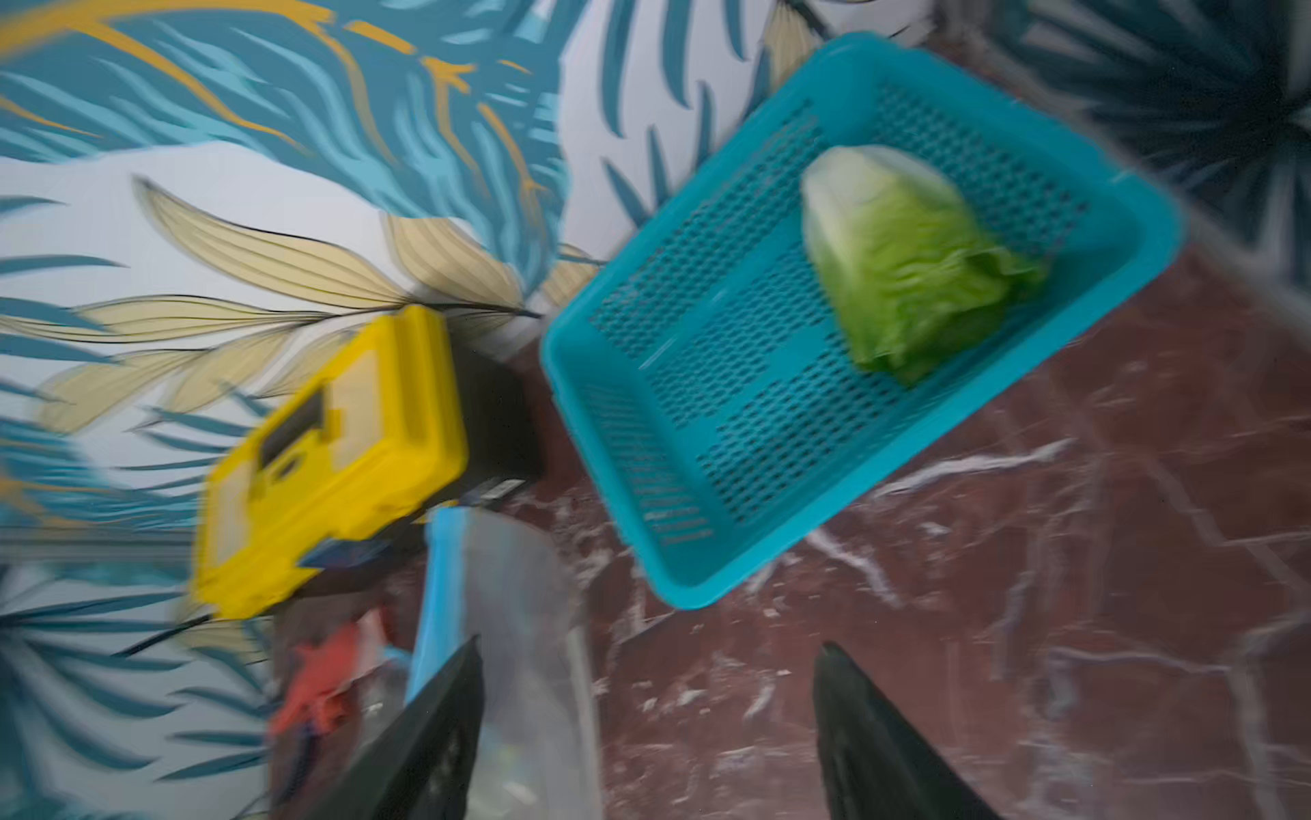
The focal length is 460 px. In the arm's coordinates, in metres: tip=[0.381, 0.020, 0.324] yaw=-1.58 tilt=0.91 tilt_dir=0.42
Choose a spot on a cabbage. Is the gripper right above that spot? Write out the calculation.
Cabbage: pixel (922, 280)
Spot straight below the gripper: (837, 604)
Offset right in the picture ~ 0.085 m
Offset up in the picture ~ 0.181 m
Picture right, in the arm's axes = (cos(yaw), sin(yaw)) = (cos(-1.58), sin(-1.58)) = (-0.009, -1.000)
Picture up, in the arm's axes = (-sin(yaw), cos(yaw)) = (1.000, -0.009)
Move = offset right * picture right + offset up * picture up = 0.085 * (-0.009, -1.000) + 0.181 * (1.000, -0.009) = (0.180, -0.087) m
New position = tip + move = (0.381, 0.020) + (0.180, -0.087) = (0.561, -0.067) m
Length of the move = sqrt(0.180**2 + (-0.087)**2) = 0.200 m
Lined up (within 0.02 m)? 0.200 >= 0.02, so no
